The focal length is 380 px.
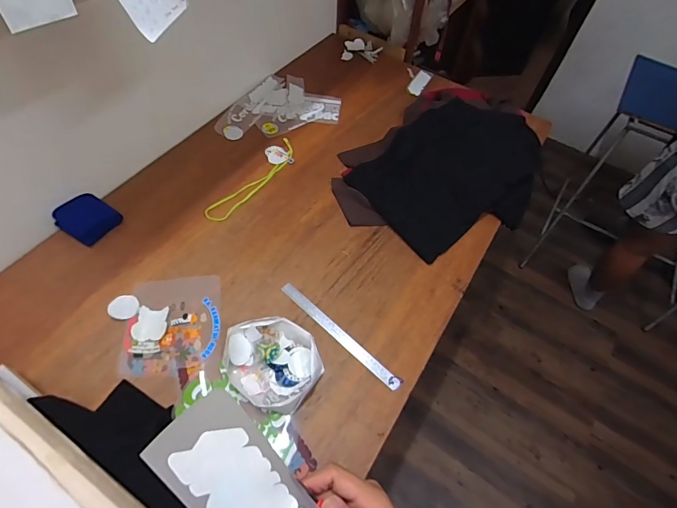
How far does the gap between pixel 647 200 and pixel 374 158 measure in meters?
0.972

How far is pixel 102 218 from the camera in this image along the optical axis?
0.951 m

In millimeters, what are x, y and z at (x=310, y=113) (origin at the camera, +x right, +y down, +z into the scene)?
(-93, -461, 1259)

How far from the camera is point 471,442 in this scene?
1460 mm

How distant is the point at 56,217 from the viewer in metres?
0.923

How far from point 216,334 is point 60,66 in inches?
27.66

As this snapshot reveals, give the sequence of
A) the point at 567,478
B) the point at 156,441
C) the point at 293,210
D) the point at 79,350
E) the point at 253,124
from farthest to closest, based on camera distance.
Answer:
the point at 567,478 > the point at 253,124 > the point at 293,210 > the point at 79,350 > the point at 156,441

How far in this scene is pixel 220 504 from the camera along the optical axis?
0.831ft

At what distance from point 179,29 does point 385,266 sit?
0.836 meters

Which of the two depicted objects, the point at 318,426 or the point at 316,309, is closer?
the point at 318,426

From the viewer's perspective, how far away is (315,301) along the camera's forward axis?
88.2 cm

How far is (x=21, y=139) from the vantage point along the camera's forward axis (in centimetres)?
87.3

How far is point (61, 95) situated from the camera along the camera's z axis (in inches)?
35.48

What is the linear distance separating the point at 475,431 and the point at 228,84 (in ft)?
4.982

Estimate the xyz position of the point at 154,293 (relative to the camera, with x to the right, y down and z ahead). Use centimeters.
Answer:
(-41.3, 8.8, 86.3)

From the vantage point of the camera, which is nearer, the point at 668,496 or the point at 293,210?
the point at 293,210

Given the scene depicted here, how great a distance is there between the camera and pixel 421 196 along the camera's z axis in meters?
1.095

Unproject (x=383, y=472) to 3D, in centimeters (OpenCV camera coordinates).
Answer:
(16.0, 76.8, 135.1)

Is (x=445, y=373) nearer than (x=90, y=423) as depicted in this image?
No

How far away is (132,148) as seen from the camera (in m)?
1.070

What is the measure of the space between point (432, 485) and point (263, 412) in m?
0.947

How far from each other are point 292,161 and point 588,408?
1.540 meters

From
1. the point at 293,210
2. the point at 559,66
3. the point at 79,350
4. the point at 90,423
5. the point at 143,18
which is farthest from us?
the point at 559,66
